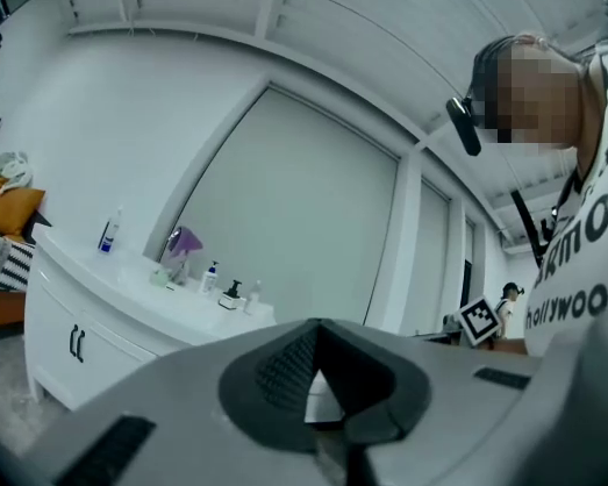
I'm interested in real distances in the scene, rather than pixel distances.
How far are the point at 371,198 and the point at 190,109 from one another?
160.2 cm

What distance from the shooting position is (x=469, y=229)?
205.8 cm

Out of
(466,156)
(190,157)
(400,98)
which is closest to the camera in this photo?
(190,157)

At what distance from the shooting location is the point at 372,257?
4.613 feet

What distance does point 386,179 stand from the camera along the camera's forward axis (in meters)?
1.574

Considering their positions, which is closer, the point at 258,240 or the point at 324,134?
the point at 258,240

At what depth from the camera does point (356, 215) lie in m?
1.404

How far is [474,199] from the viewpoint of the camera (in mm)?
1828

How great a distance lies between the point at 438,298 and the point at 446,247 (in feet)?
2.126

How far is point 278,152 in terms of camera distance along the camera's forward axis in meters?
1.263

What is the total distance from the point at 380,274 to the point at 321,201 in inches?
30.87

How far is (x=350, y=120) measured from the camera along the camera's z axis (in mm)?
1462

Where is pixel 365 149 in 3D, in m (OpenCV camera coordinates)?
(0.604, -0.937, 1.546)

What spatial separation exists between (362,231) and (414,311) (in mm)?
992

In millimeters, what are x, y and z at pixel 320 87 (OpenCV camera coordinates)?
(120, -1404, 1255)

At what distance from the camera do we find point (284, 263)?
1.186 meters

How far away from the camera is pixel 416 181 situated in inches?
58.90

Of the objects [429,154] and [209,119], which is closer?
[209,119]

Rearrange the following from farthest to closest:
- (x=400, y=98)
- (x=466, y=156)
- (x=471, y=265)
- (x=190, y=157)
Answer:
1. (x=471, y=265)
2. (x=466, y=156)
3. (x=400, y=98)
4. (x=190, y=157)

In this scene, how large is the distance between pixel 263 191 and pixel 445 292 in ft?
7.037

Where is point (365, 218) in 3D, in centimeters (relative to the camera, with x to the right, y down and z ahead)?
(52.6, -21.3, 143.1)

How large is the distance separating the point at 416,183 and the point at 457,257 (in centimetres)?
102.6

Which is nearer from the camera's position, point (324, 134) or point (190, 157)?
point (190, 157)
